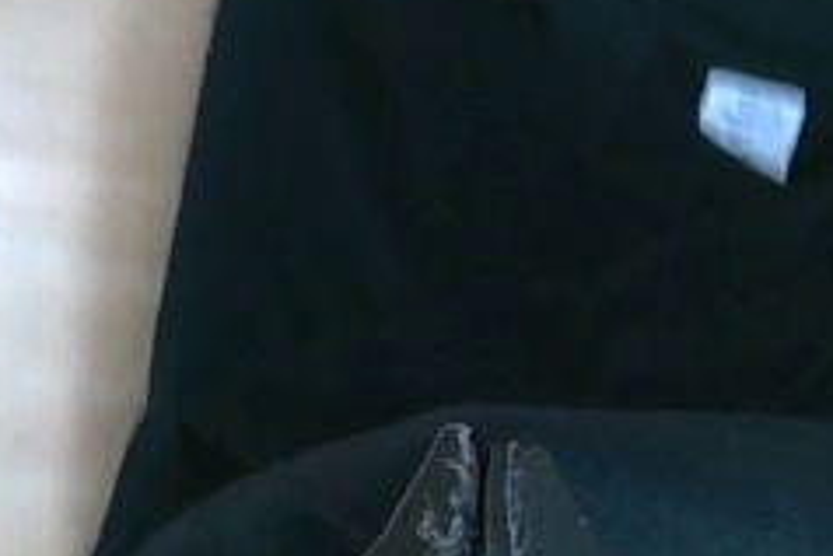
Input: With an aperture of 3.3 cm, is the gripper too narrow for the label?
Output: no
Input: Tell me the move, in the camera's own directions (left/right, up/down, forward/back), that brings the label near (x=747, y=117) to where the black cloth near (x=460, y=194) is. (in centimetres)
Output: left: 6.9, then down: 2.1, then back: 2.9
